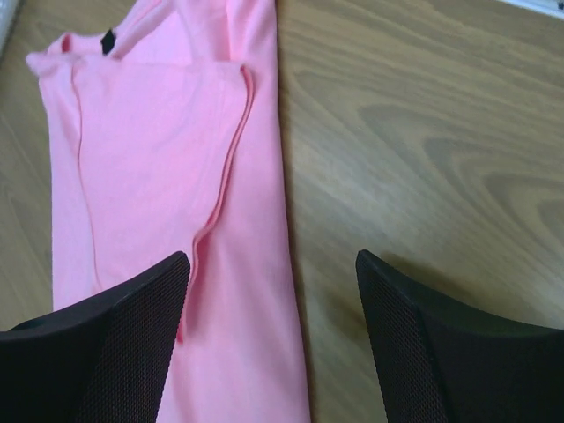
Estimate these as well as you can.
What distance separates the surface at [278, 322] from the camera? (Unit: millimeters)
Looks like 195 mm.
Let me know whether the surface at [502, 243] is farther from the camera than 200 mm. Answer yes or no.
No.
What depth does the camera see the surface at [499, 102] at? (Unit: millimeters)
The camera is 151 mm from the surface at [499, 102].
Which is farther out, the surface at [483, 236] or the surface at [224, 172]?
The surface at [224, 172] is more distant.
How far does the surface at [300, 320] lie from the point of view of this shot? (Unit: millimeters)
190 mm or so.
